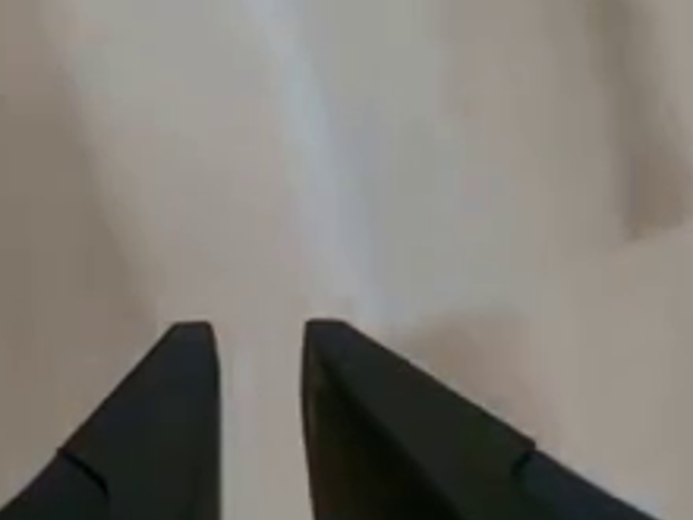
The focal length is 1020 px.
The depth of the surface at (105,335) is 8.1 in.
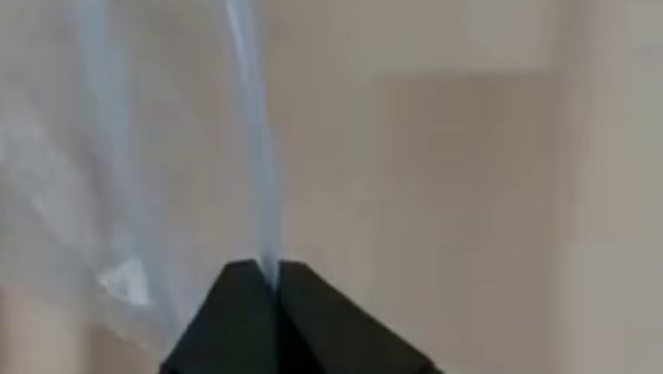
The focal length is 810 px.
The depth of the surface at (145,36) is 8.1 in.
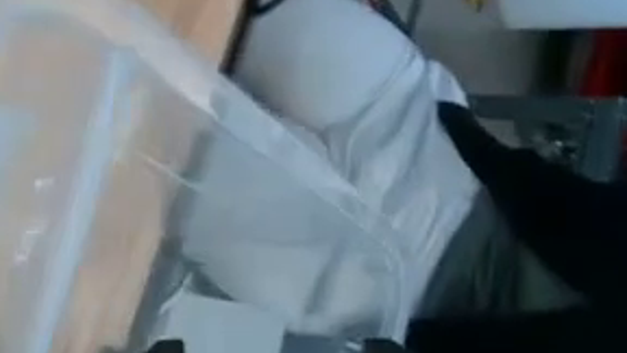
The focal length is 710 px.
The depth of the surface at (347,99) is 33.7 in.
